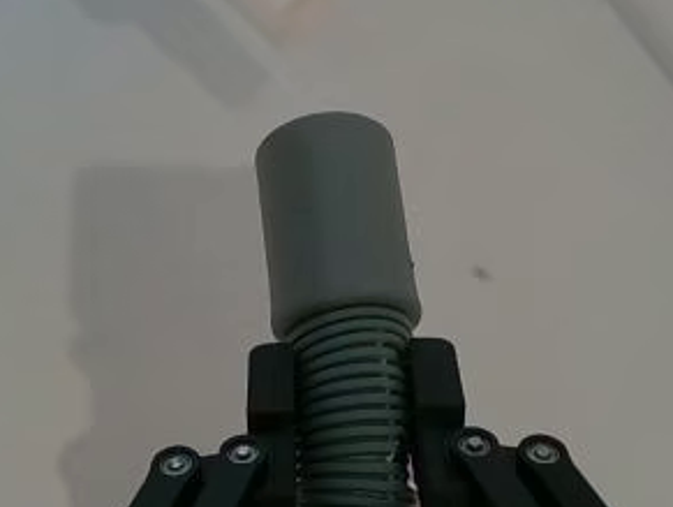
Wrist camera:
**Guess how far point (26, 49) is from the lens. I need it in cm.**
35.0 cm.

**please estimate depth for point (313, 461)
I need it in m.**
0.163 m.

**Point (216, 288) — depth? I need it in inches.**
12.7 in.

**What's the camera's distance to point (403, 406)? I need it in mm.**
166 mm.

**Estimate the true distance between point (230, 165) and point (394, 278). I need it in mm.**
182 mm.

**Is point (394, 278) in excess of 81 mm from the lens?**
Yes.

